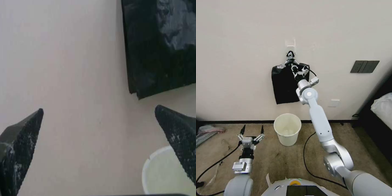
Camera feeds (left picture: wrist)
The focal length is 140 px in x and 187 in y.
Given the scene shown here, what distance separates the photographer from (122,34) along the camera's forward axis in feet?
1.383

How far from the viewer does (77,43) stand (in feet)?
1.351

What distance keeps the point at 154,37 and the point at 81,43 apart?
0.206 metres

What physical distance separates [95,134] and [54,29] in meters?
0.286

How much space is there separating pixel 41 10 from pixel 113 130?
0.362 metres

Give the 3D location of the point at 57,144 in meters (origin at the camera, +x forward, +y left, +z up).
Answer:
(0.480, 0.143, -0.124)

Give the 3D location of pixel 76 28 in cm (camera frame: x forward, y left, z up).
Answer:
(40.2, 6.3, 15.2)

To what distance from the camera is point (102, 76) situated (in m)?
0.442

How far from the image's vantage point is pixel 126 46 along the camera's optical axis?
0.417 m

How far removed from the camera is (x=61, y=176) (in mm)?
511

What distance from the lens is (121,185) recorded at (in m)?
0.545

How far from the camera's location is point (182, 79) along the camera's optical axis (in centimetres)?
42.6

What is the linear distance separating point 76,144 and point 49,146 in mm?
95

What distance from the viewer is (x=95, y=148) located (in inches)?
19.59

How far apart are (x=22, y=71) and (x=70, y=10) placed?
19.9 centimetres

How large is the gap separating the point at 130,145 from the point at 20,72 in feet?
1.353

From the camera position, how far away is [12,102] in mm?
430

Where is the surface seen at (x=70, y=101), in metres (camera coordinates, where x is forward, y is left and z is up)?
(0.450, 0.091, -0.009)
